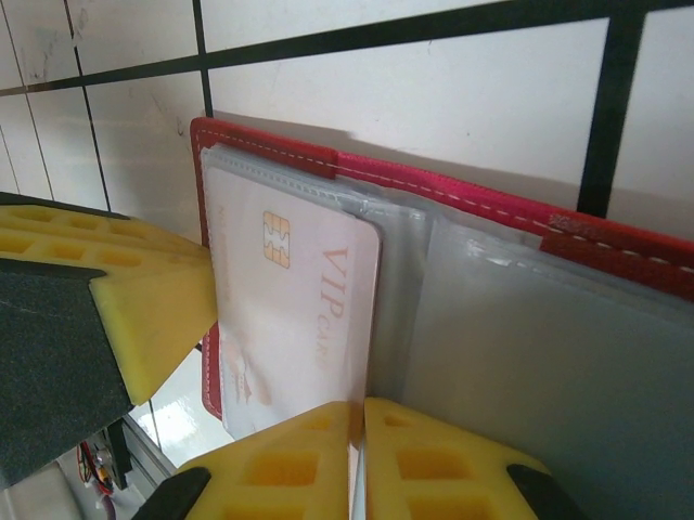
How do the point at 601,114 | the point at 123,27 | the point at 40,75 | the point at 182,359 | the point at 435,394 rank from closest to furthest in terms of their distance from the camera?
1. the point at 601,114
2. the point at 435,394
3. the point at 182,359
4. the point at 123,27
5. the point at 40,75

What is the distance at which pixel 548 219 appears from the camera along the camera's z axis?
0.061m

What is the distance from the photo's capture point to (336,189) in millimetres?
81

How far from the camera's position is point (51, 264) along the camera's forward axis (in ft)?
0.303

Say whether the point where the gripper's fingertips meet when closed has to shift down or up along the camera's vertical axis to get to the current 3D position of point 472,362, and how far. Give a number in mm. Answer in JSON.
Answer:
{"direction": "up", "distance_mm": 18}

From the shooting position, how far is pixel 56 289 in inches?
3.48

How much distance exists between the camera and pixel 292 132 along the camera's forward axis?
9.8cm

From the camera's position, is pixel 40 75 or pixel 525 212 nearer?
pixel 525 212

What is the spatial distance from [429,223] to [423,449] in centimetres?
3.7

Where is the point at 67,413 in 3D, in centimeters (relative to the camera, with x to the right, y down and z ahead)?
(-6.4, 3.4, 9.8)

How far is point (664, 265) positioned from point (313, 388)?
72 millimetres

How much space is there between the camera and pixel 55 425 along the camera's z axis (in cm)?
9.8

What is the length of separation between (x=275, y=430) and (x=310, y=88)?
0.068 m

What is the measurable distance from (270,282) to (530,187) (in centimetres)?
5.9

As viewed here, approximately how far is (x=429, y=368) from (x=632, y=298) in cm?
3.5

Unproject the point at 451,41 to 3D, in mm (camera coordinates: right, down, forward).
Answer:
(17, -35, 67)

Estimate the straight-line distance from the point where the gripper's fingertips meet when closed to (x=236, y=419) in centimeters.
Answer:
5.4

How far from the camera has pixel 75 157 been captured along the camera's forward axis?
0.213 m

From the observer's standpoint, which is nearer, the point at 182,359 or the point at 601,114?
the point at 601,114

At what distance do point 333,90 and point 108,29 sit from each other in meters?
0.113

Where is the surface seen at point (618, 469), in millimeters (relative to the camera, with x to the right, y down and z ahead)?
(39, 29, 60)

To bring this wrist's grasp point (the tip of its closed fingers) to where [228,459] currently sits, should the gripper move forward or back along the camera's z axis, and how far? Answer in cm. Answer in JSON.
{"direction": "back", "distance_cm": 2.7}

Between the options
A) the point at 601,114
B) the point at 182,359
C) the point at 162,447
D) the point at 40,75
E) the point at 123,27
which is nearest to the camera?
the point at 601,114

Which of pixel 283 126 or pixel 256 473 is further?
pixel 283 126

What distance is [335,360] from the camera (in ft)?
0.297

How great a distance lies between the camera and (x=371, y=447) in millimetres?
69

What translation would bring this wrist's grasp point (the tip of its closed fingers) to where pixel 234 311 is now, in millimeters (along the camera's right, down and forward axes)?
(-32, -22, 21)
